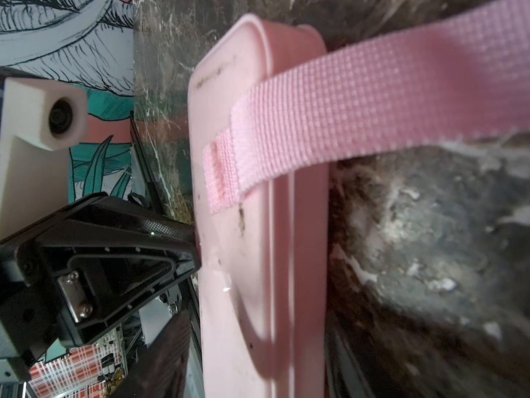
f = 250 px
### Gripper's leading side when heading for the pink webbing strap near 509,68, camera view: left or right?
Right.

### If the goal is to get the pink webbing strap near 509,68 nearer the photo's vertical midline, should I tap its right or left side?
Right.

